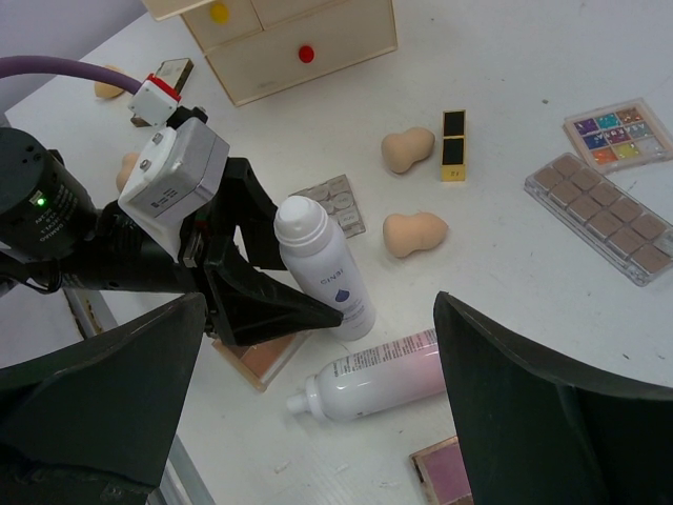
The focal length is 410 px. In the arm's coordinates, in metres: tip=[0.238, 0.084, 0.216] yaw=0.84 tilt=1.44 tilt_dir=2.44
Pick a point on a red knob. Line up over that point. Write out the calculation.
Red knob: at (307, 53)
Spot straight below the gripper: (383, 406)
Offset right in the image ~ -0.065 m
Offset up in the image ~ 0.410 m
Image right, in the arm's axes = (cos(yaw), sin(yaw)) = (cos(0.84), sin(0.84)) = (0.667, 0.745)
Image up, in the arm's axes = (-sin(yaw), cos(yaw)) = (-0.745, 0.667)
Move = offset right * image right + offset up * image up = -0.065 * (0.667, 0.745) + 0.410 * (-0.745, 0.667) = (-0.349, 0.225) m
Target = tip + move = (0.238, 0.084) + (-0.349, 0.225) = (-0.111, 0.309) m
Distance to move = sqrt((-0.349)**2 + 0.225**2) = 0.415 m
Lined up already (within 0.02 m)? 0.415 >= 0.02, so no
